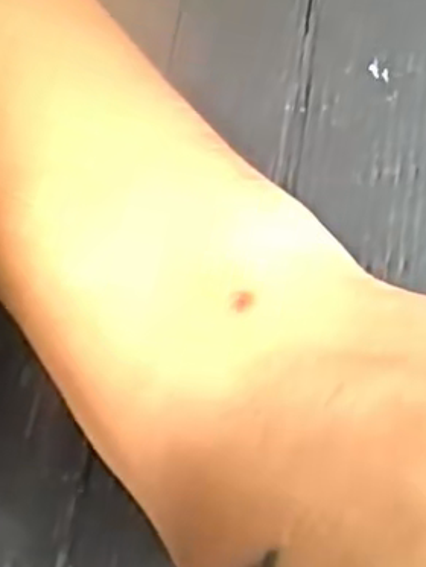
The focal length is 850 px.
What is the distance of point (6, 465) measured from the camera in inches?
8.54

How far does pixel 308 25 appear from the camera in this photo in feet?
0.760

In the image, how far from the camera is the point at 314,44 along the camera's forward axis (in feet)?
0.755

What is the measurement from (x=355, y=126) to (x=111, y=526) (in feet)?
0.382

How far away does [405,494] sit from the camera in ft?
0.387

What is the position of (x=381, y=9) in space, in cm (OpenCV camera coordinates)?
(4.7, -7.6, 22.8)

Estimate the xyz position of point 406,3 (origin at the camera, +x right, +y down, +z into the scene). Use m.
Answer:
(0.054, -0.078, 0.227)

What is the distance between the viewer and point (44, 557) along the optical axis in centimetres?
21.2

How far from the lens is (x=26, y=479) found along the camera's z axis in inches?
8.46

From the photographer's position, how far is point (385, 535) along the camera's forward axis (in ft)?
0.378

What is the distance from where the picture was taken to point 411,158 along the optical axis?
222 millimetres

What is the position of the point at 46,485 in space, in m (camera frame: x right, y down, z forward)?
(-0.039, 0.047, 0.214)

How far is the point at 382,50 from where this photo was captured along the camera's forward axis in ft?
0.739
